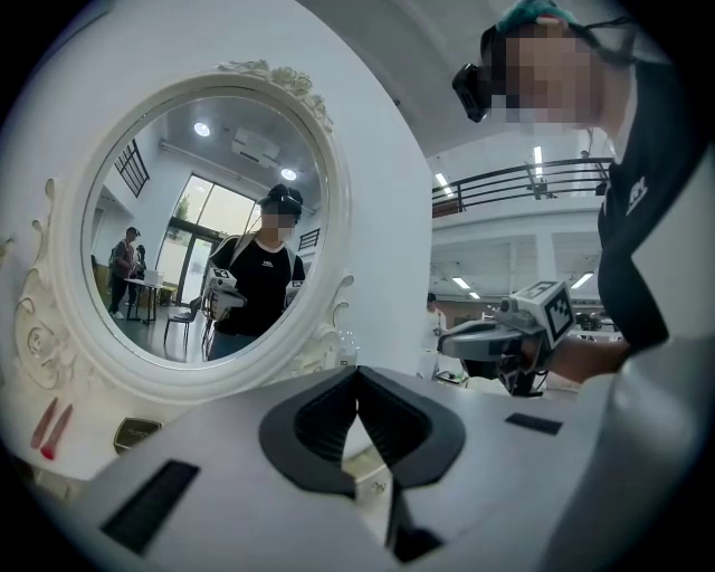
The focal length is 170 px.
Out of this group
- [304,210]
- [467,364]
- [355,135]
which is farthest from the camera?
[355,135]

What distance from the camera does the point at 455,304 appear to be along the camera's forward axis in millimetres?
4368

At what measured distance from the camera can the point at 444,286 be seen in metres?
4.053

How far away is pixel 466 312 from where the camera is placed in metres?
4.100

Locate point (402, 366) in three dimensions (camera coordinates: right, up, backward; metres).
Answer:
(0.197, -0.350, -0.662)

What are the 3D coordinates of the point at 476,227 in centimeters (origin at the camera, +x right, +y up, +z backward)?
(179.9, 86.5, -214.6)

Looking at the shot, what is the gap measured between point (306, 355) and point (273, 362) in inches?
2.81

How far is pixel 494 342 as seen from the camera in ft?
0.533

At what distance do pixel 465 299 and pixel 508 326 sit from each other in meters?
4.955

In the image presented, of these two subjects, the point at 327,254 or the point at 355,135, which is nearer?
the point at 327,254

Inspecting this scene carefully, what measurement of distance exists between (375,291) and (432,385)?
444 mm

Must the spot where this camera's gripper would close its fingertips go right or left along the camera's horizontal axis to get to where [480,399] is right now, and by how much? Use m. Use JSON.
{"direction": "right", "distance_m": 0.042}

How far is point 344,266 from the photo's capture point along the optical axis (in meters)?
0.368

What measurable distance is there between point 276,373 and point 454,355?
0.290 m

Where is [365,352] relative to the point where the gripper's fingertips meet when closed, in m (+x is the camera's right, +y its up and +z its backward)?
(0.021, -0.153, -0.383)

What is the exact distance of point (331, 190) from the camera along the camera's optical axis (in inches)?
14.13

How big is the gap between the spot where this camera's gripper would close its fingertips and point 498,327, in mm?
211

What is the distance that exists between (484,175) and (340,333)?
3633 mm

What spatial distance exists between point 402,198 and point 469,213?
2.303 metres

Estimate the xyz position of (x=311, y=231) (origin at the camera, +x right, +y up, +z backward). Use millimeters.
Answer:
(-98, 115, -348)

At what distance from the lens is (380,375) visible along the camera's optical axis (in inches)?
3.71

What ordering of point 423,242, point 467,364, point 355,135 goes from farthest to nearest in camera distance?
point 423,242, point 355,135, point 467,364

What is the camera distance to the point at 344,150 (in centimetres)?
37.5

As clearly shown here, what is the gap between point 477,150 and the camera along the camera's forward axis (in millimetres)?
2790

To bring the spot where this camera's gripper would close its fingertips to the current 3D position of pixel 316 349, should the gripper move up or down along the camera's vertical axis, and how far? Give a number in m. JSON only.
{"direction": "down", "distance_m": 0.078}

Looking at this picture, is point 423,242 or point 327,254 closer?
point 327,254
